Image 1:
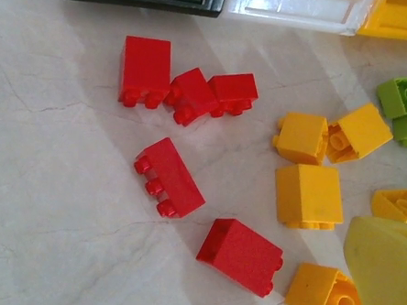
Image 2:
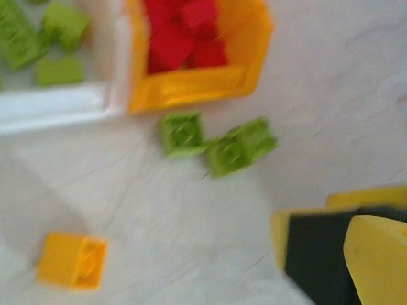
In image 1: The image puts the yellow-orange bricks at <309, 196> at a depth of 0.24 m.
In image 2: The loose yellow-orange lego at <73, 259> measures 0.04 m across.
